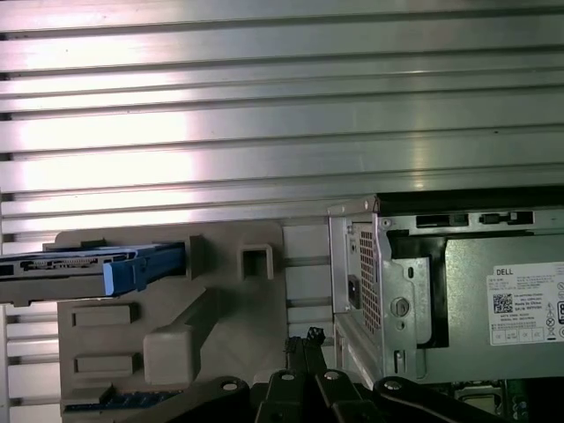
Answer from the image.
Prompt: From the camera, how far is pixel (216,344)? Reply in plain English.
Response: The camera is 332 millimeters from pixel (216,344).

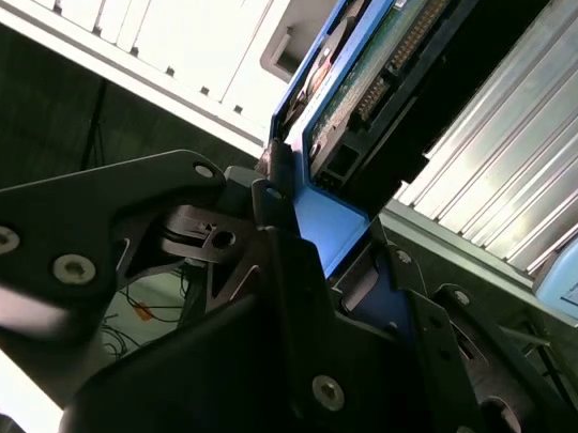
Prompt: From the camera, how far is pixel (569,262)? Reply in plain English.
Response: The camera is 510 millimeters from pixel (569,262).

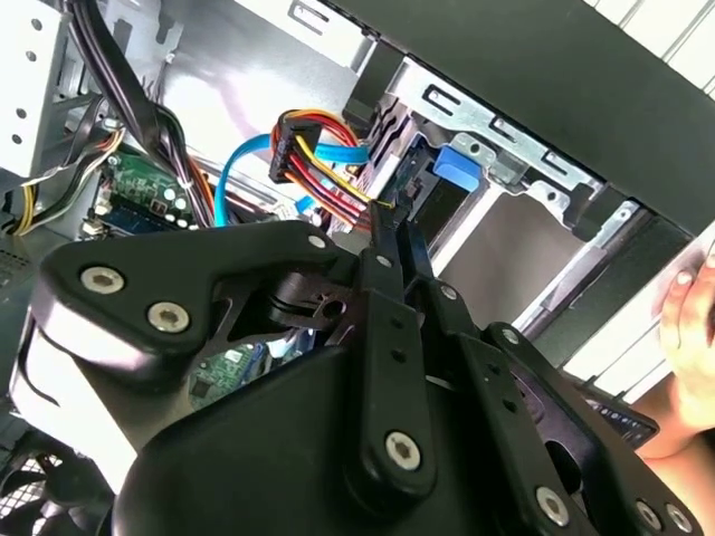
Prompt: From the camera, how far is pixel (476,53)? Reply in plain English.
Response: The camera is 128 millimeters from pixel (476,53).

